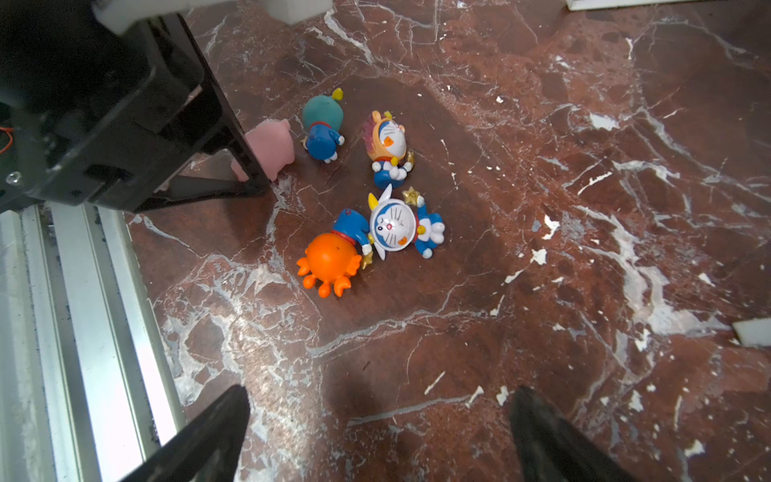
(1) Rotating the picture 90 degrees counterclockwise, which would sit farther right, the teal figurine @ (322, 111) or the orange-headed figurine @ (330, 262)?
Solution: The orange-headed figurine
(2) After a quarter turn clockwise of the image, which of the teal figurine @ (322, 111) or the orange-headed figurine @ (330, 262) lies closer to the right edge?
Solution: The teal figurine
